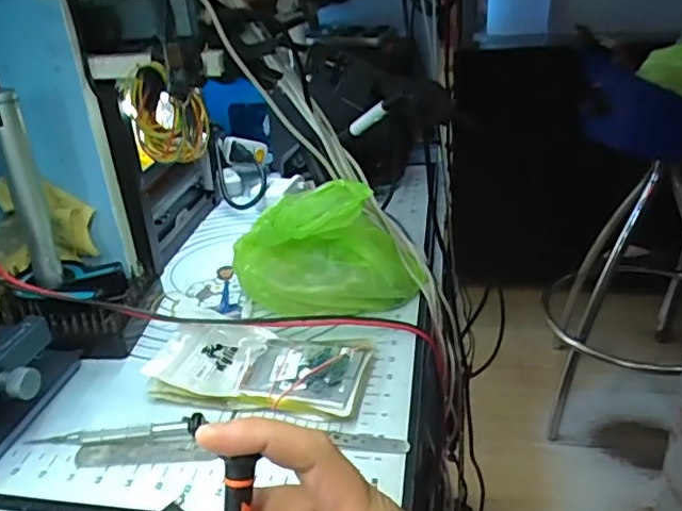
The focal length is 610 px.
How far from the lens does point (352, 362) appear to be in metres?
0.446

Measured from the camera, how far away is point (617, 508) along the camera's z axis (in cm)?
118.4

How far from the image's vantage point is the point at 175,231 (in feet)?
2.191

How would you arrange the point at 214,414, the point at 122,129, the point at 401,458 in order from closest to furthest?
the point at 401,458 → the point at 214,414 → the point at 122,129

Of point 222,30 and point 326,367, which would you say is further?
point 222,30

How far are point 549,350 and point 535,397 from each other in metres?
0.229

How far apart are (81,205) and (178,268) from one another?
4.49 inches

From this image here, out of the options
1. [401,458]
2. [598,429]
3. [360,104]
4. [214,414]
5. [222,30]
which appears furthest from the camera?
[598,429]

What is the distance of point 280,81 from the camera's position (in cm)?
53.4

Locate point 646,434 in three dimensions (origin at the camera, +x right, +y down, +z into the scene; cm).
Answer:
(68.2, 40.1, 135.6)

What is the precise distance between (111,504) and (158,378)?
90mm

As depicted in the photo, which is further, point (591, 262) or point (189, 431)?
point (591, 262)

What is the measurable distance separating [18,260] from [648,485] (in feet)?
4.006

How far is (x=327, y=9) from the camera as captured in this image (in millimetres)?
804

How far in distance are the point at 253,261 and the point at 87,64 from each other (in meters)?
0.211

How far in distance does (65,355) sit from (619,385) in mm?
1334

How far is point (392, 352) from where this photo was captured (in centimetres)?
47.9

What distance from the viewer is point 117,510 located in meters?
0.363

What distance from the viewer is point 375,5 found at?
77.8 cm

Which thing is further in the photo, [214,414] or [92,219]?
[92,219]

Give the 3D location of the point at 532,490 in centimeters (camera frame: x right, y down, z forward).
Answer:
(38.4, 47.2, 121.8)

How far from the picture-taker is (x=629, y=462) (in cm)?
130.1

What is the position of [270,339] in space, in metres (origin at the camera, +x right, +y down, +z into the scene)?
(-0.056, 0.066, 0.482)
